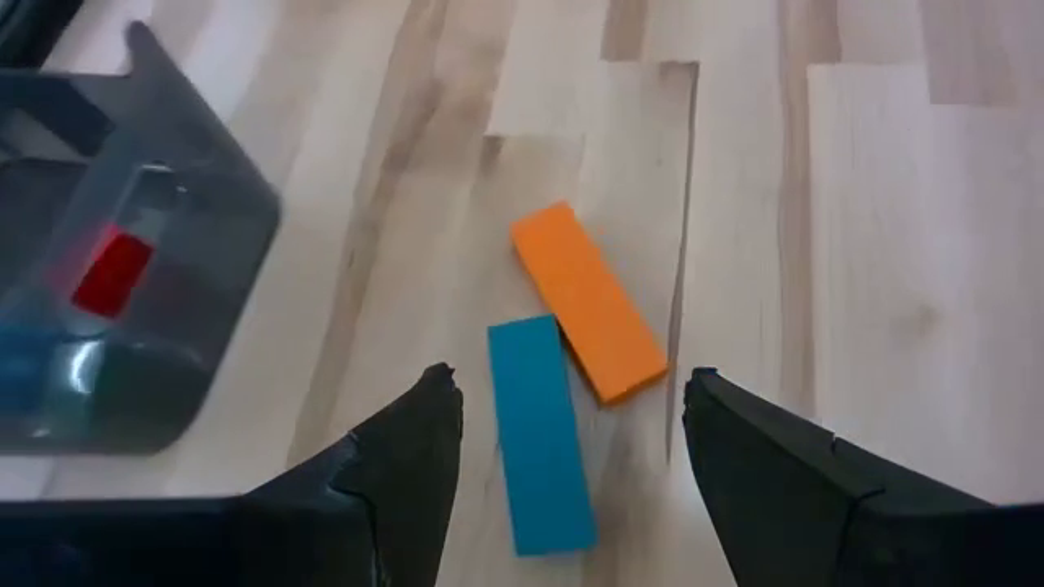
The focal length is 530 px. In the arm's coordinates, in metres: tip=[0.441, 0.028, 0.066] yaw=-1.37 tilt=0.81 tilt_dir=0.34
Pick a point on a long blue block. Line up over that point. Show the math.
Long blue block: pixel (552, 516)
Spot straight below the gripper: (591, 449)
Error right in the image ≈ -0.012 m
Error up in the image ≈ -0.021 m
Image right, in the arm's axes = (cos(yaw), sin(yaw)) = (cos(-1.37), sin(-1.37)) = (0.199, -0.980)
Image up, in the arm's axes = (-sin(yaw), cos(yaw)) = (0.980, 0.199)
Move = error right * image right + error up * image up = -0.012 * (0.199, -0.980) + (-0.021) * (0.980, 0.199) = (-0.023, 0.008) m
Goal = tip + move = (0.441, 0.028) + (-0.023, 0.008) = (0.418, 0.036) m
Length of the move = sqrt((-0.023)^2 + 0.008^2) = 0.024 m
Lined up already (within 0.02 m)? 0.024 >= 0.02, so no
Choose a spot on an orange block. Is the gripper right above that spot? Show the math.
Orange block: pixel (622, 356)
Spot straight below the gripper: (591, 449)
Error right in the image ≈ 0.011 m
Error up in the image ≈ 0.026 m
Image right, in the arm's axes = (cos(yaw), sin(yaw)) = (cos(-1.37), sin(-1.37)) = (0.199, -0.980)
Image up, in the arm's axes = (-sin(yaw), cos(yaw)) = (0.980, 0.199)
Move = error right * image right + error up * image up = 0.011 * (0.199, -0.980) + 0.026 * (0.980, 0.199) = (0.028, -0.006) m
Goal = tip + move = (0.441, 0.028) + (0.028, -0.006) = (0.469, 0.022) m
Length of the move = sqrt(0.028^2 + (-0.006)^2) = 0.029 m
Lined up (within 0.02 m)? 0.029 >= 0.02, so no
